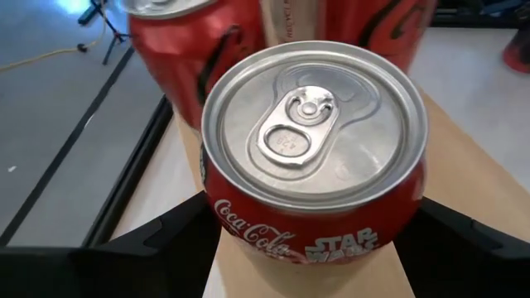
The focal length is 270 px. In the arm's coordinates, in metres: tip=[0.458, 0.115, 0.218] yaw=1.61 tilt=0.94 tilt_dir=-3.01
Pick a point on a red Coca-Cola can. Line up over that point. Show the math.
Red Coca-Cola can: at (315, 115)
Where the gripper would land: (292, 198)
Error right in the picture: about 0.009 m
Error up in the picture: about -0.002 m
Picture right, in the arm's axes = (cos(yaw), sin(yaw)) = (cos(1.61), sin(1.61)) = (-0.039, 0.999)
Picture up, in the arm's axes = (-sin(yaw), cos(yaw)) = (-0.999, -0.039)
Move = error right * picture right + error up * picture up = 0.009 * (-0.039, 0.999) + (-0.002) * (-0.999, -0.039) = (0.002, 0.009) m
New position = tip + move = (0.458, 0.115) + (0.002, 0.009) = (0.460, 0.124) m
Length of the move = sqrt(0.002^2 + 0.009^2) = 0.009 m
Lined up already (within 0.02 m)? 0.009 < 0.02, so yes
